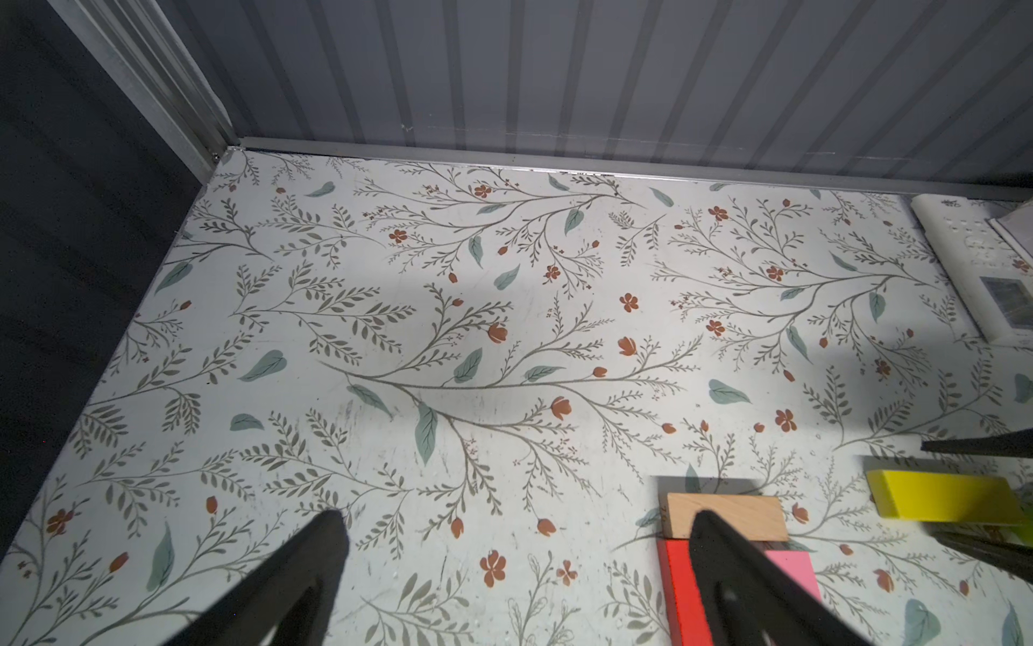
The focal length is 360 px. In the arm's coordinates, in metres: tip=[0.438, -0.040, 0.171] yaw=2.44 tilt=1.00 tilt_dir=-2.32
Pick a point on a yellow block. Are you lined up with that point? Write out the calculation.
Yellow block: pixel (912, 496)
Where the gripper would land if it went straight down: (498, 538)
Error right in the image ≈ 0.278 m
Error up in the image ≈ 0.021 m
Image right, in the arm's axes = (cos(yaw), sin(yaw)) = (cos(2.44), sin(2.44)) = (-0.764, 0.645)
Image up, in the arm's axes = (-sin(yaw), cos(yaw)) = (-0.645, -0.764)
Move = error right × image right + error up × image up = 0.278 × (-0.764, 0.645) + 0.021 × (-0.645, -0.764) = (-0.226, 0.163) m
New position = tip + move = (0.438, -0.040) + (-0.226, 0.163) = (0.212, 0.123) m
Length of the move = √((-0.226)² + 0.163²) = 0.279 m
Lined up (within 0.02 m)? 0.279 ≥ 0.02, so no
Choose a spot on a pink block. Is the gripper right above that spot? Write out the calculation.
Pink block: pixel (794, 561)
Where the gripper would land if it went straight down: (498, 538)
Error right in the image ≈ 0.180 m
Error up in the image ≈ -0.013 m
Image right, in the arm's axes = (cos(yaw), sin(yaw)) = (cos(2.44), sin(2.44)) = (-0.764, 0.645)
Image up, in the arm's axes = (-sin(yaw), cos(yaw)) = (-0.645, -0.764)
Move = error right × image right + error up × image up = 0.180 × (-0.764, 0.645) + (-0.013) × (-0.645, -0.764) = (-0.129, 0.126) m
New position = tip + move = (0.438, -0.040) + (-0.129, 0.126) = (0.309, 0.086) m
Length of the move = √((-0.129)² + 0.126²) = 0.180 m
Lined up (within 0.02 m)? 0.180 ≥ 0.02, so no
